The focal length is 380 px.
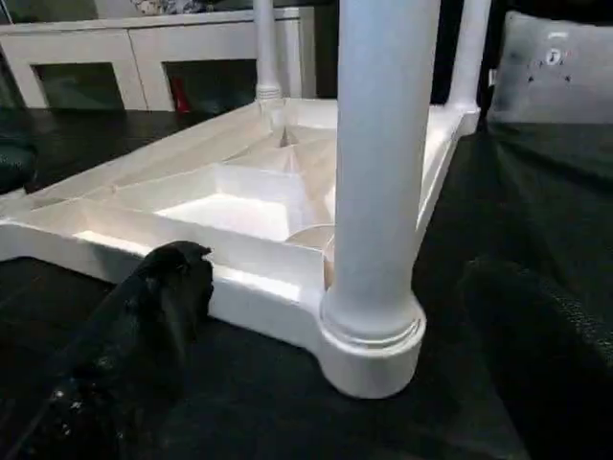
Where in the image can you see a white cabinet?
[145, 49]

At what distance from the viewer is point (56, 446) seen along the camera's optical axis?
5.3 centimetres

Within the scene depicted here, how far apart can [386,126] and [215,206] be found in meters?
0.29

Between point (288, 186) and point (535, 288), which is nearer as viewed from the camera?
point (535, 288)

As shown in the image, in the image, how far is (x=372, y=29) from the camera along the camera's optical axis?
13.1 centimetres

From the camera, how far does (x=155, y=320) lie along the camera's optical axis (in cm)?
7.5

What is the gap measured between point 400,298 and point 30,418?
0.15 metres

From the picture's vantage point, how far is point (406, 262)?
0.17m

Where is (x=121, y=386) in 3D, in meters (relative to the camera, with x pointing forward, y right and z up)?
(0.064, -0.032, -0.027)

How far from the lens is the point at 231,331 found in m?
0.25

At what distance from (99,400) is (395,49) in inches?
5.23

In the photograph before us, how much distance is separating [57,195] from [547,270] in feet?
1.40

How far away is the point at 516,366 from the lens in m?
0.07

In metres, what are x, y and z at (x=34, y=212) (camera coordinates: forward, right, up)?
(0.323, -0.236, 0.017)

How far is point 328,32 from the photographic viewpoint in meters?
0.89

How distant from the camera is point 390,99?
0.457ft

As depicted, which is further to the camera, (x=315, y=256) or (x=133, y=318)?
(x=315, y=256)

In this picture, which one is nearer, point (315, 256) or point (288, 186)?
point (315, 256)
